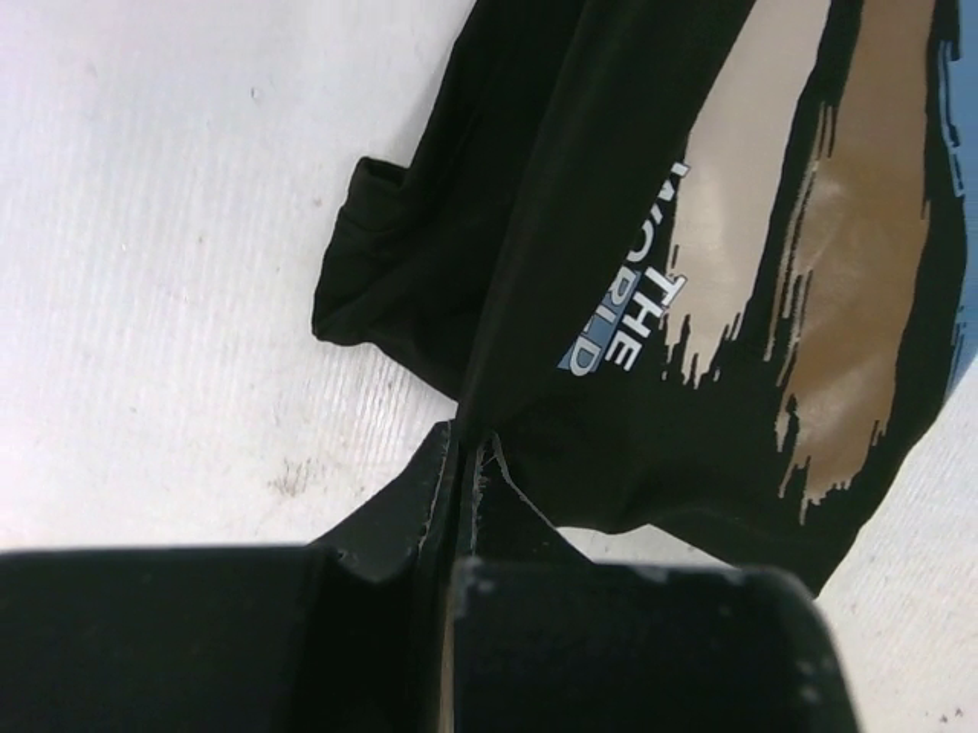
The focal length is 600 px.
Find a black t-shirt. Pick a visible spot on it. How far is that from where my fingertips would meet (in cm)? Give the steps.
Where the fingertips would meet: at (465, 442), depth ~ 14.9 cm
Black t-shirt: at (630, 416), depth ~ 21.8 cm
Forward = object depth - fingertip depth = 21.8 - 14.9 = 6.9 cm
Right of the fingertips ~ 5.7 cm
Down from the fingertips ~ -0.2 cm
Distance = sqrt(forward**2 + right**2 + down**2) = sqrt(6.9**2 + 5.7**2 + (-0.2)**2) = 9.0 cm
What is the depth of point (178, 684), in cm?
3.0
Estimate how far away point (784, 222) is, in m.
0.197
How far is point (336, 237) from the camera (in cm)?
21.0
